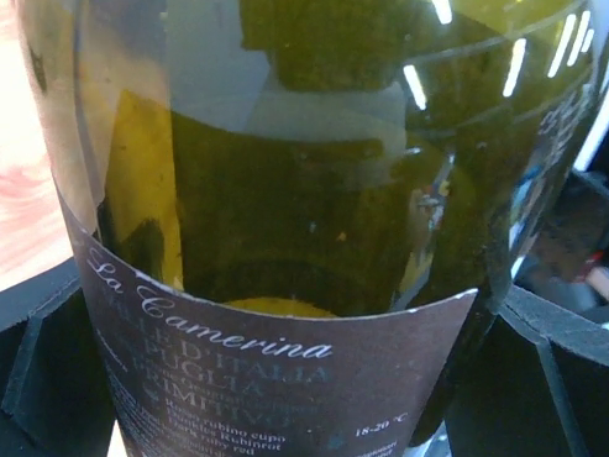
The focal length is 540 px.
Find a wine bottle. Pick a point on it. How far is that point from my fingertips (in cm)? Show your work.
Where the fingertips would meet: at (283, 242), depth ≈ 14.9 cm
Wine bottle: at (321, 41), depth ≈ 5.3 cm
Forward = object depth - fingertip depth = 5.3 - 14.9 = -9.6 cm
Right of the fingertips ≈ 0.4 cm
Down from the fingertips ≈ -3.2 cm
Total distance = sqrt(forward^2 + right^2 + down^2) = sqrt((-9.6)^2 + 0.4^2 + (-3.2)^2) = 10.1 cm
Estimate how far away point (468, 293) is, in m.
0.070
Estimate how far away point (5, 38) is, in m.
0.456
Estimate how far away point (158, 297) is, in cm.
6.6
